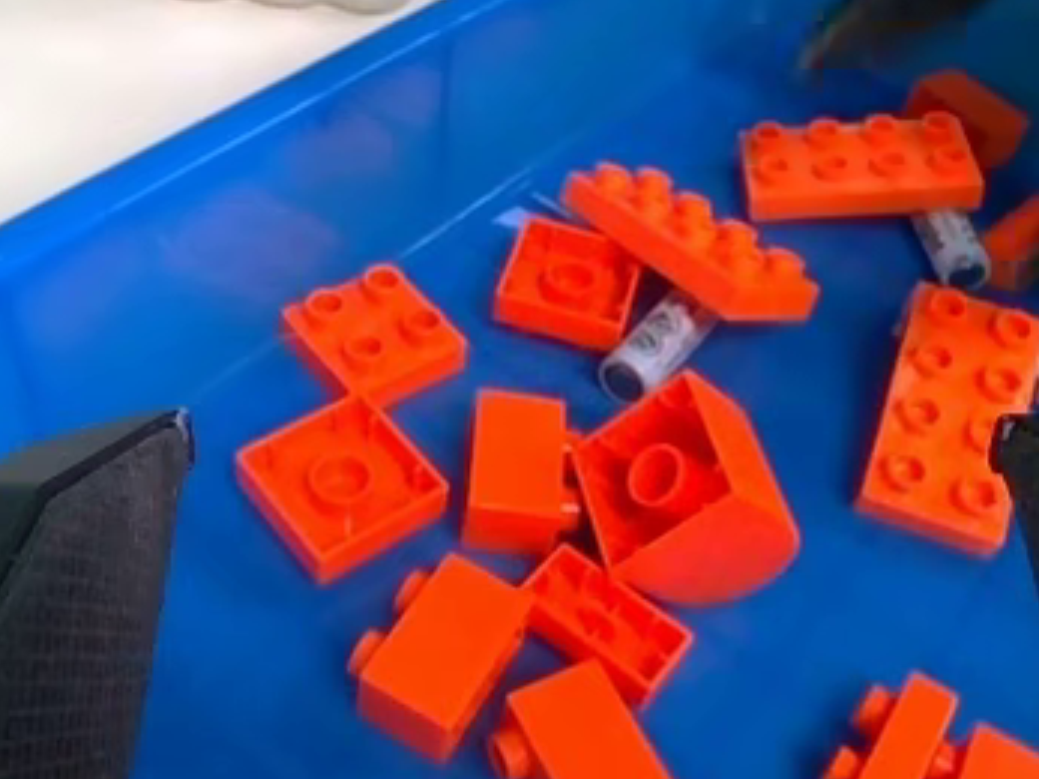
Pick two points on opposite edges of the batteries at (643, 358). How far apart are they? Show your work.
True size ≈ 2.7 cm
Opposite edges: (610, 392), (693, 309)
Size in the image = √((693 − 610)² + (392 − 309)²) = 117 px
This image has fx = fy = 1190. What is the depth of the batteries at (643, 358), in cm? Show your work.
Depth = focal length × true size ÷ size in the image = 1190 × 2.7 ÷ 117 = 27.5 cm
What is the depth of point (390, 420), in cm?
23.6
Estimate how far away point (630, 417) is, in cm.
23.0
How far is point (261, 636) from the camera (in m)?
0.215
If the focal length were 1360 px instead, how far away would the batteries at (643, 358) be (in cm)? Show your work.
Depth = focal length × true size ÷ size in the image = 1360 × 2.7 ÷ 117 = 31.4 cm
